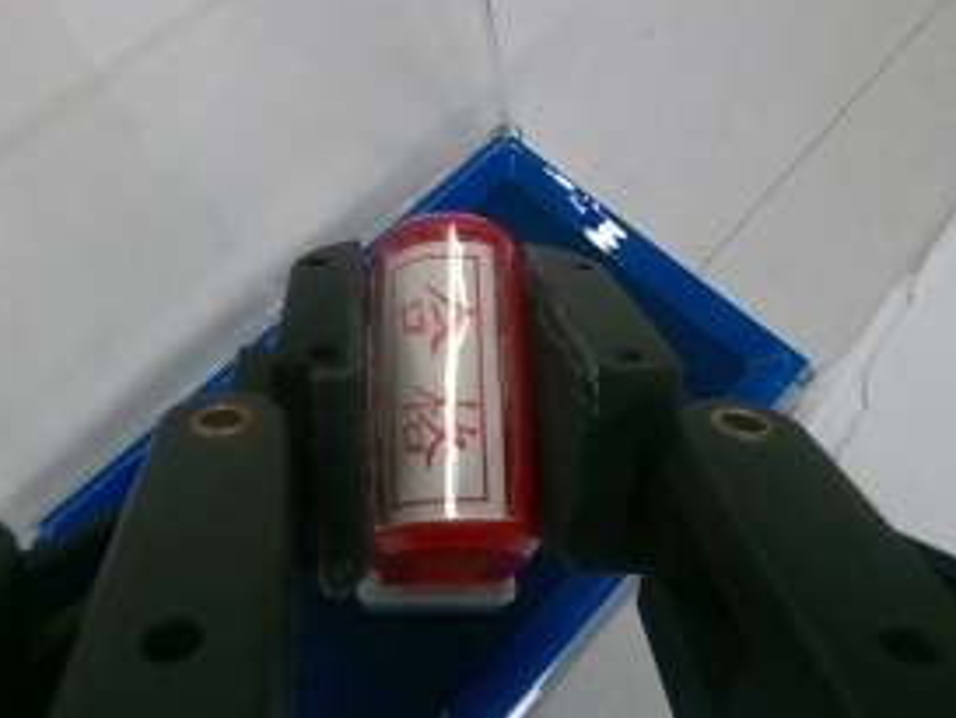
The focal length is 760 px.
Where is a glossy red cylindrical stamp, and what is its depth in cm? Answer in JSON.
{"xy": [446, 397], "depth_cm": 9.9}
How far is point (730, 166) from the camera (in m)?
0.191
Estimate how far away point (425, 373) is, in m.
0.100
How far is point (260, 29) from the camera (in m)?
0.209
